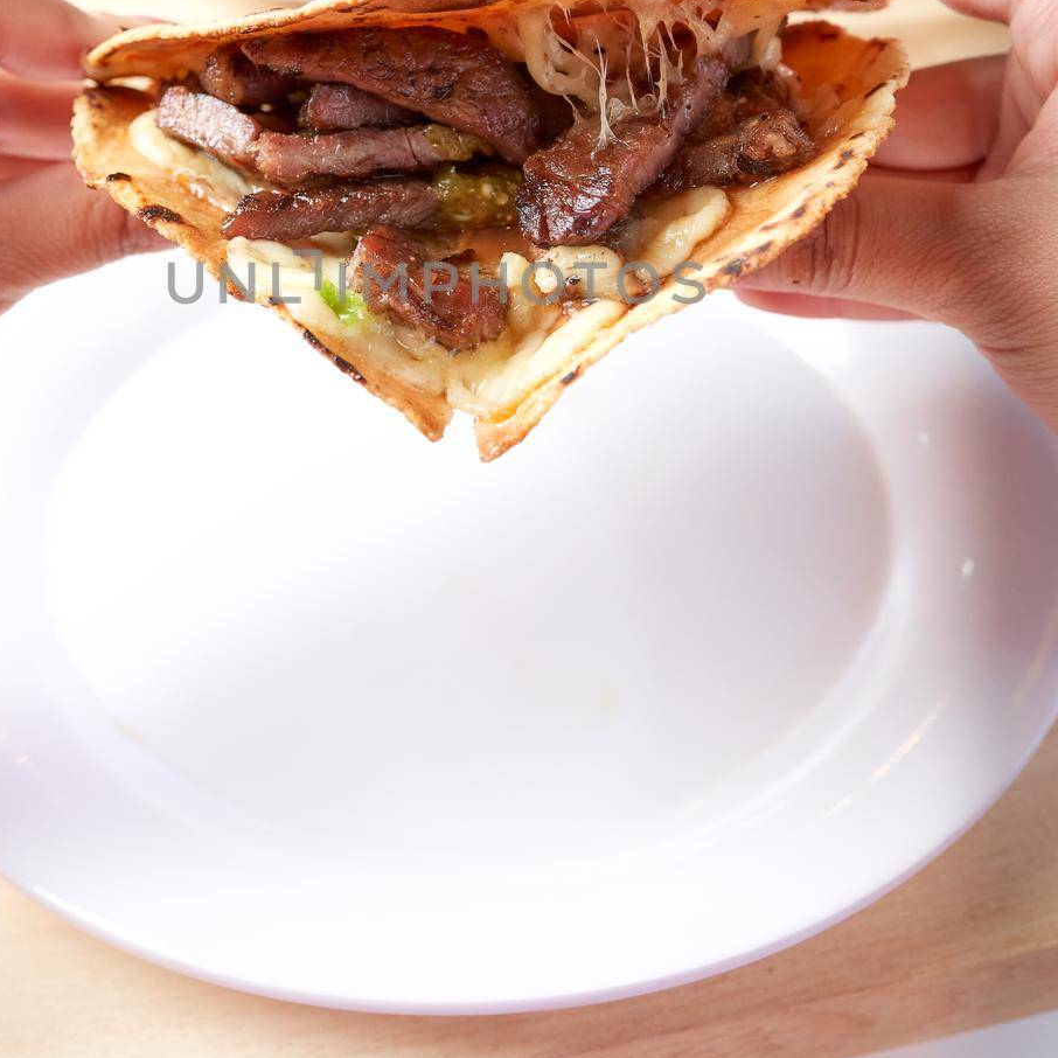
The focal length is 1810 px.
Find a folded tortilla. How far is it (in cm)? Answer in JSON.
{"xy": [584, 79], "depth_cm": 36.0}
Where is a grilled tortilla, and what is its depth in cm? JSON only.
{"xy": [494, 160], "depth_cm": 36.8}
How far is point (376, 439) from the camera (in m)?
0.386
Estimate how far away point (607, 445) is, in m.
0.381
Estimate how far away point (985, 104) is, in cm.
40.8
